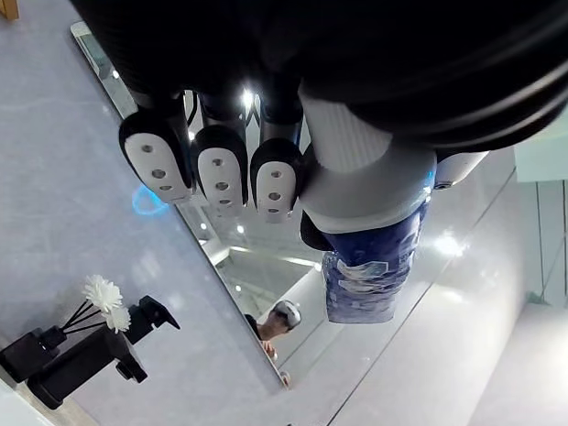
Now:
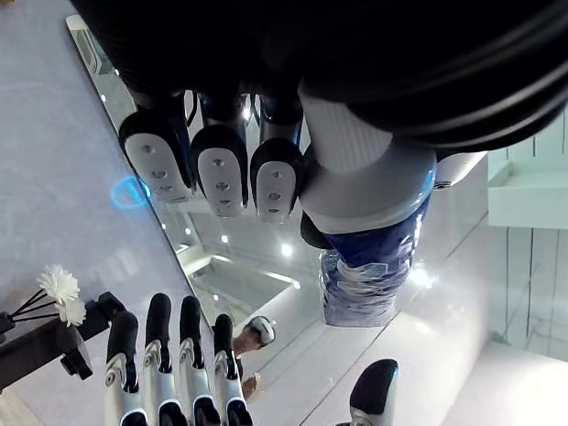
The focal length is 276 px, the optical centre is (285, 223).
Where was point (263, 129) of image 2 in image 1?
on the gripper
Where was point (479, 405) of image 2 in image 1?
[522, 368]
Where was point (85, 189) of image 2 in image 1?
[111, 198]
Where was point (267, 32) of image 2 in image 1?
on the gripper
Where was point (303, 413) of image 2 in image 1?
[346, 392]
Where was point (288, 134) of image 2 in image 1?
on the gripper
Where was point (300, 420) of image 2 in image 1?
[343, 399]
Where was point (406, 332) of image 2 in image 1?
[440, 303]
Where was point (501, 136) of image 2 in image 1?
on the gripper
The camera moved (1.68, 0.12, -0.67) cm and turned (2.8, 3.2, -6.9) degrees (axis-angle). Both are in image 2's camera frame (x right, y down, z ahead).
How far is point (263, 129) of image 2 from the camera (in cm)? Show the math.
Match in image 1: it moves with the camera, so can't triangulate
Depth ~ 8.6 cm
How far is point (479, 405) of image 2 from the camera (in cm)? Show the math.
Match in image 1: (522, 368)
Lens distortion: small
With the camera's turn undone = (522, 368) rotated by (-2.8, -3.2, 6.9) degrees = (484, 405)
Shift in x = 484 - 479 = 5 px, too small to triangulate
Depth ~ 114.0 cm
